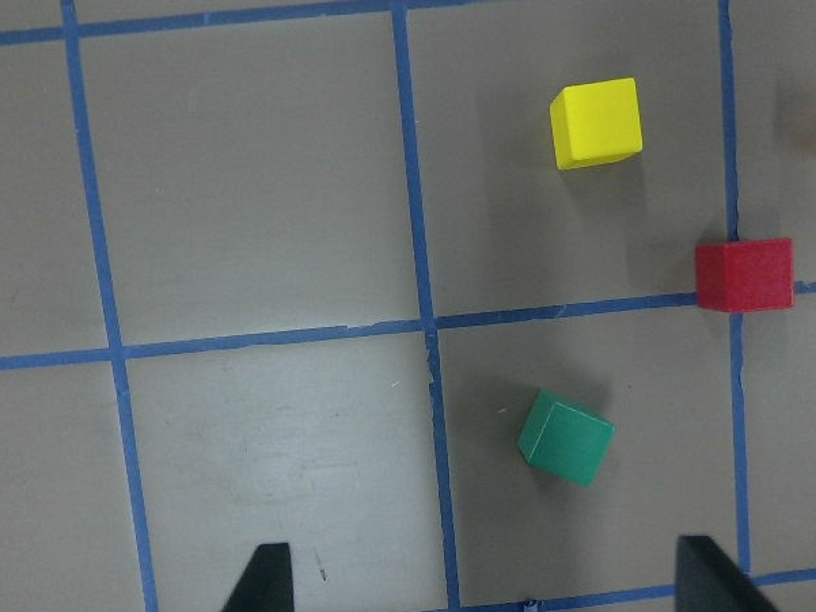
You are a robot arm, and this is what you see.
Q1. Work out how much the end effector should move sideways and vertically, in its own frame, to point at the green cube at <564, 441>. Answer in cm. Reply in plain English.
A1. Shift 8.3 cm right and 5.5 cm down.

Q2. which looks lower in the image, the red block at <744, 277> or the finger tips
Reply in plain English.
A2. The finger tips are lower in the image.

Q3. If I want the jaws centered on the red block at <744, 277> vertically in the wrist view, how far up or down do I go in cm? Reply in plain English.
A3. You need 6.3 cm up.

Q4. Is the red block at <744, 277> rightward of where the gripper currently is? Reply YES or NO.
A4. YES

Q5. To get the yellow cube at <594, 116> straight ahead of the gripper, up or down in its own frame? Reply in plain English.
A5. You'd move up.

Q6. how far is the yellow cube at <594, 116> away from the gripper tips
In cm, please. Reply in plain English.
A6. About 35.1 cm straight-line.

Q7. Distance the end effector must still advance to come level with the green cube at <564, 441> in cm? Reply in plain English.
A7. 28.5 cm in the pointing direction.

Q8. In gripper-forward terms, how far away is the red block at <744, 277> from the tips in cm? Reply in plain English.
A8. The red block at <744, 277>: 29.0 cm.

